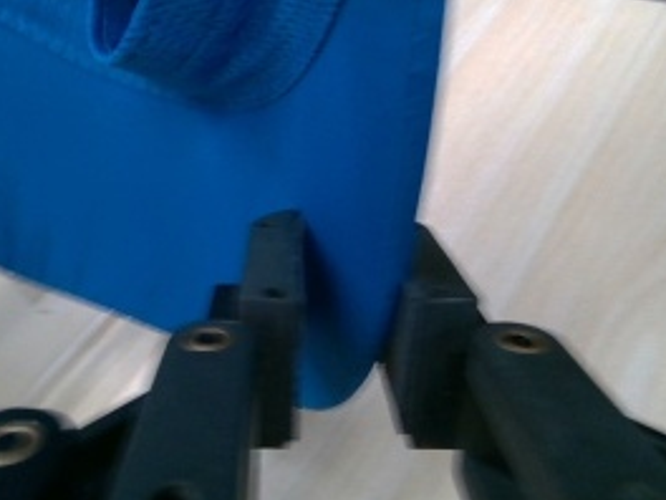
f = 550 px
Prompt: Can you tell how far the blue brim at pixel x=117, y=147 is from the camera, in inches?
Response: 5.3 in

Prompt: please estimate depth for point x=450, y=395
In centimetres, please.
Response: 8.5 cm

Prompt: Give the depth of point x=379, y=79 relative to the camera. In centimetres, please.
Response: 7.8 cm

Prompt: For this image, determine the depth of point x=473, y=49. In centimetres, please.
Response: 29.6 cm

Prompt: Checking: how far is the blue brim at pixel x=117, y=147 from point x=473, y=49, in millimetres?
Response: 221 mm

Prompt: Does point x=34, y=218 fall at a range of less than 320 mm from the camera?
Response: yes

